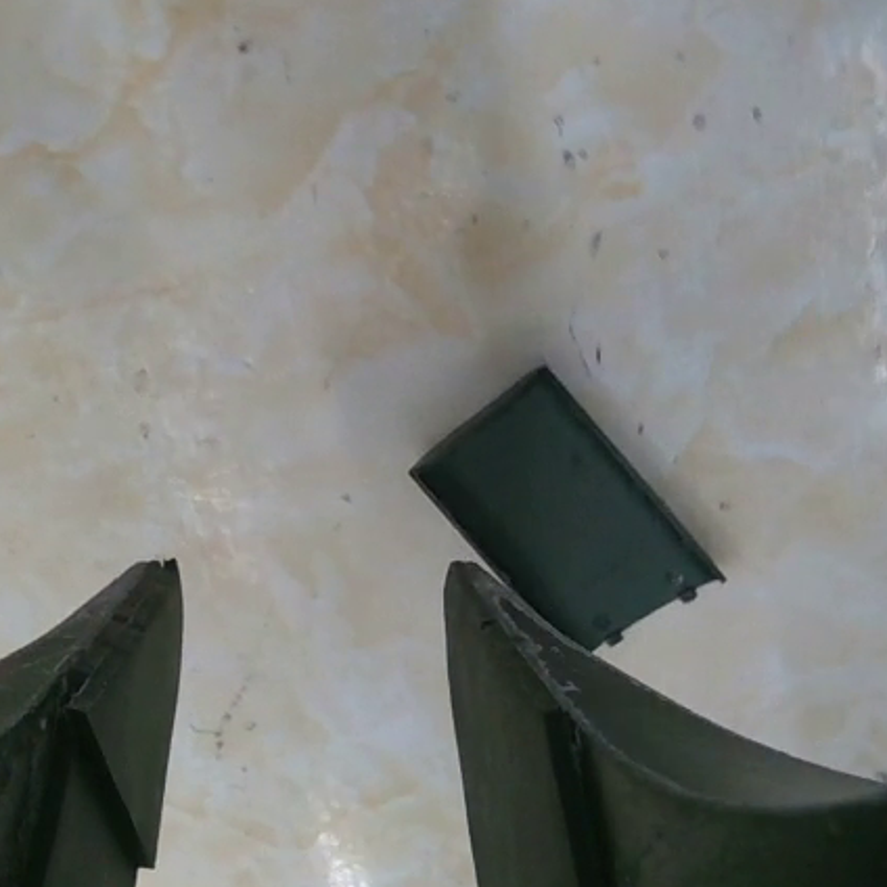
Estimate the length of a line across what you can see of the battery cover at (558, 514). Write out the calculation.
Real size ~ 6.1 cm
Endpoints: (475, 417), (645, 615)
Size in the image = sqrt((645 - 475)**2 + (615 - 417)**2) = 261 px
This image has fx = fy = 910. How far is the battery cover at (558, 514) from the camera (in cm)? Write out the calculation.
Depth = focal length * real size / size in the image = 910 * 6.1 / 261 = 21.3 cm
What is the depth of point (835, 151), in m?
0.17
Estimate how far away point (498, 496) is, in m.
0.20
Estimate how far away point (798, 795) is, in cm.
6.1
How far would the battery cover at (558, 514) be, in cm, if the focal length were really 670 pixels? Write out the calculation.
Depth = focal length * real size / size in the image = 670 * 6.1 / 261 = 15.7 cm
